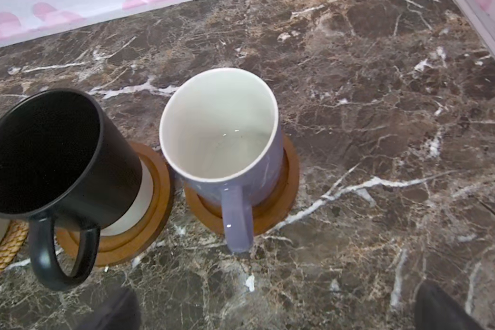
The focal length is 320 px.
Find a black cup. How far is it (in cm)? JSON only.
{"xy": [56, 171], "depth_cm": 27.2}
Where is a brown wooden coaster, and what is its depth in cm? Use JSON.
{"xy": [123, 246], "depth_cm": 27.8}
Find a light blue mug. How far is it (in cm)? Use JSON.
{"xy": [199, 127], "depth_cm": 27.6}
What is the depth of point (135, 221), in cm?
28.4
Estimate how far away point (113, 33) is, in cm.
42.4
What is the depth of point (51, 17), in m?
0.46
